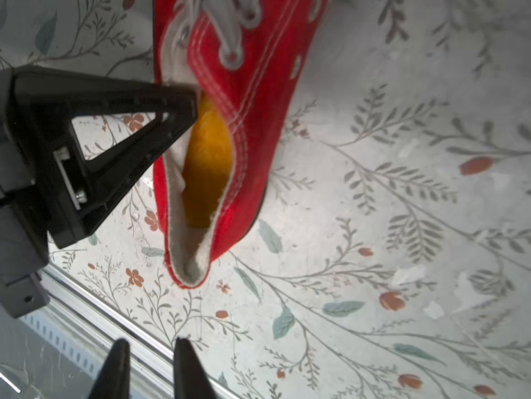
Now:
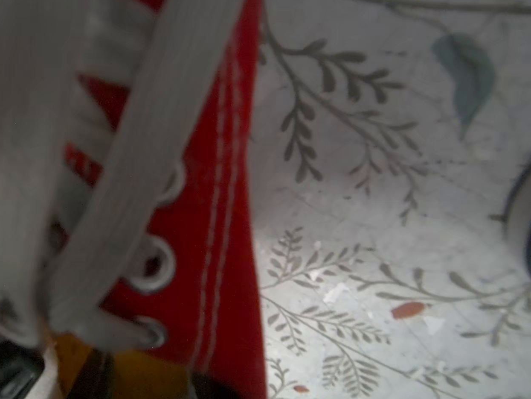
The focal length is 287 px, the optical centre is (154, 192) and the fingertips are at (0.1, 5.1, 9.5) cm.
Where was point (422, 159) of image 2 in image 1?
[498, 16]
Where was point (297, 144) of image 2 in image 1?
[391, 10]
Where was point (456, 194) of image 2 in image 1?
[528, 47]
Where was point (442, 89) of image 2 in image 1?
out of view
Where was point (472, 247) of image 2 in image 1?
out of view
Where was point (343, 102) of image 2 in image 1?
out of view
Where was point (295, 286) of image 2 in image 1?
[373, 142]
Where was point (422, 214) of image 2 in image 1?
[495, 68]
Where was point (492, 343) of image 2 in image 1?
out of view
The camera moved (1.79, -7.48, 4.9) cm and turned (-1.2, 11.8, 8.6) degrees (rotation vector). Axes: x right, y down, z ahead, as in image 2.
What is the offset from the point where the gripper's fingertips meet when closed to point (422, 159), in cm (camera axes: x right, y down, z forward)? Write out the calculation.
Match in image 1: (498, 16)
Lens distortion: small, but non-square pixels can throw off triangulation
Depth by eye ≈ 8.5 cm
Right of the camera = (x - centre x) · depth / focal length = (422 - 154) · 8.5 / 287 = 7.9 cm
Down from the camera = (y - centre y) · depth / focal length = (159 - 192) · 8.5 / 287 = -1.0 cm
From the fingertips = (right, down, depth) - fingertips = (7.9, -1.0, 8.5) - (0.1, 5.1, 9.5) = (7.8, -6.1, -1.0) cm
Between the fingers? no
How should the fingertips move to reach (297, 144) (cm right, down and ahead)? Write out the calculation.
Match in image 1: (391, 10)
Lens distortion: small, but non-square pixels can throw off triangulation
Depth by eye ≈ 9.1 cm
Right of the camera = (x - centre x) · depth / focal length = (297 - 154) · 9.1 / 287 = 4.5 cm
Down from the camera = (y - centre y) · depth / focal length = (144 - 192) · 9.1 / 287 = -1.5 cm
From the fingertips = (right, down, depth) - fingertips = (4.5, -1.5, 9.1) - (0.1, 5.1, 9.5) = (4.4, -6.6, -0.4) cm
Between the fingers? no
